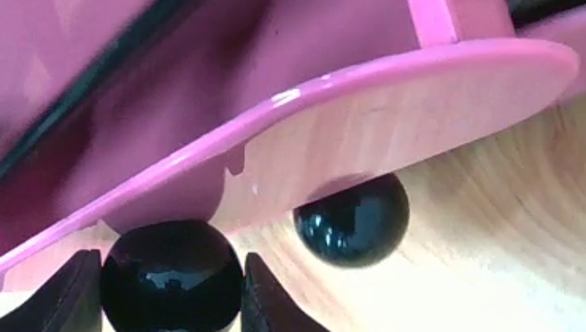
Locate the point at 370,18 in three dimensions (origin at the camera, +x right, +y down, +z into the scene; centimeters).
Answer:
(1.0, -1.9, 9.1)

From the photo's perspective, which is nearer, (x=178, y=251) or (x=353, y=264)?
(x=178, y=251)

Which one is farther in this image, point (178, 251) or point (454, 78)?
point (178, 251)

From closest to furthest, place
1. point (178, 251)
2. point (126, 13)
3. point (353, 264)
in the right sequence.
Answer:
1. point (126, 13)
2. point (178, 251)
3. point (353, 264)

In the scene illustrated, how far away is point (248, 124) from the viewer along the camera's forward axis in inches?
3.65

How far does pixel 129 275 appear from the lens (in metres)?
0.133

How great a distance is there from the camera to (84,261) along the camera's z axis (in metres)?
0.130

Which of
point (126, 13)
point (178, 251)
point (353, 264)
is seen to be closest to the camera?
point (126, 13)

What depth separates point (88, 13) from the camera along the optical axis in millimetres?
84

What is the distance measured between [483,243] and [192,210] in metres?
0.097

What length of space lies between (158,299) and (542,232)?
105 mm

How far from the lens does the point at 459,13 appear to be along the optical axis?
0.086 metres

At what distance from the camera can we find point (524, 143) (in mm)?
189

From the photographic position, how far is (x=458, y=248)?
0.203m

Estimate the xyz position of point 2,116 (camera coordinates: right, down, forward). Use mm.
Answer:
(-48, -8, 107)

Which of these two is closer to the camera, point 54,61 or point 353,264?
point 54,61

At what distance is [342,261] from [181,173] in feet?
0.258

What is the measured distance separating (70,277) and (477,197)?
12.1 cm

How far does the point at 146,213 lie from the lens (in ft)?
0.422

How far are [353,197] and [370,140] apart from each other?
0.192 feet

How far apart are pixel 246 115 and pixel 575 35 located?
66 mm

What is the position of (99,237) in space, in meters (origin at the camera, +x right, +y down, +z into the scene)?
(-0.041, 0.015, 0.141)

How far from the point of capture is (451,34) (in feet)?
0.273
